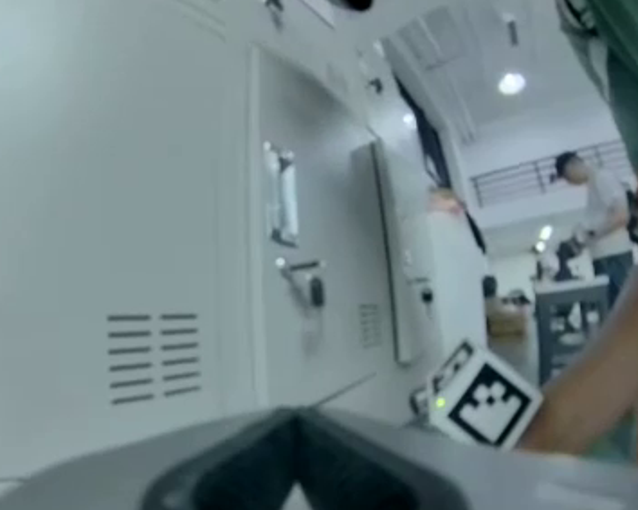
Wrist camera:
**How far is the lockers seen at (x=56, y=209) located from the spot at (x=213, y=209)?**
Roughly 12.3 cm.

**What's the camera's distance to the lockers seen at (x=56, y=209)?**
Roughly 12.9 cm.

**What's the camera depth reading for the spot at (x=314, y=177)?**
Roughly 34.3 cm.

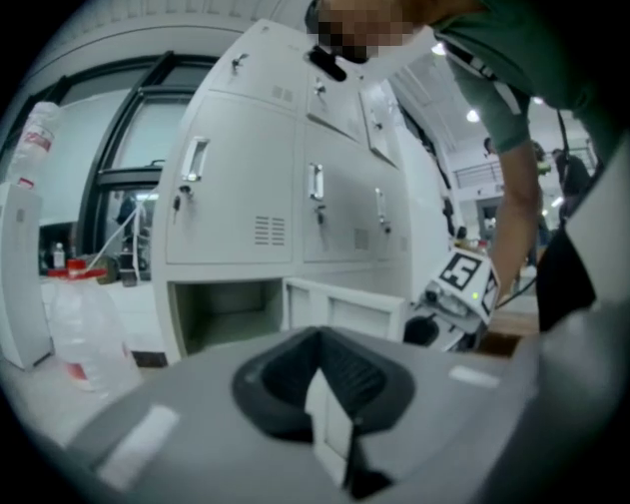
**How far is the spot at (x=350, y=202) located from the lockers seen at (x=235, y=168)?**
Roughly 33.5 cm.

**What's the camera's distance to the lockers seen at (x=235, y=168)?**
Roughly 28.8 cm.

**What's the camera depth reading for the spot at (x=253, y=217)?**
Roughly 30.7 cm.

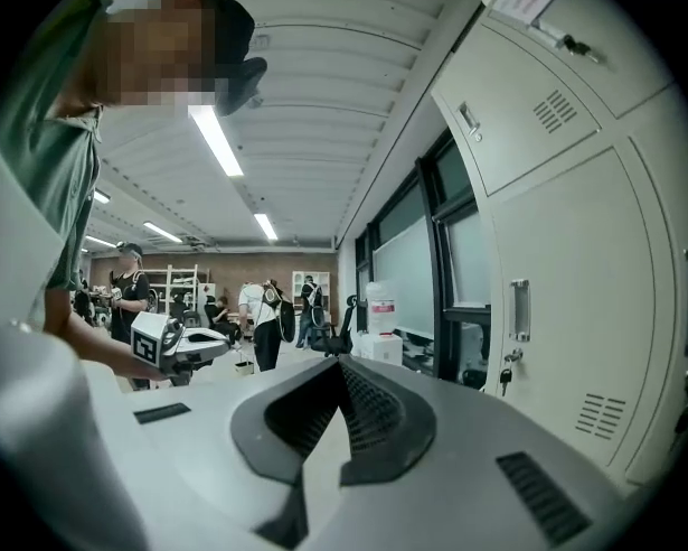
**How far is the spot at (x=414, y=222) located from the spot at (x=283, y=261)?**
Roughly 360.5 cm.

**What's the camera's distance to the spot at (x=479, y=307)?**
Roughly 98.9 cm.

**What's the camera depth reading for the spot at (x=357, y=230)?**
Roughly 351.4 cm.

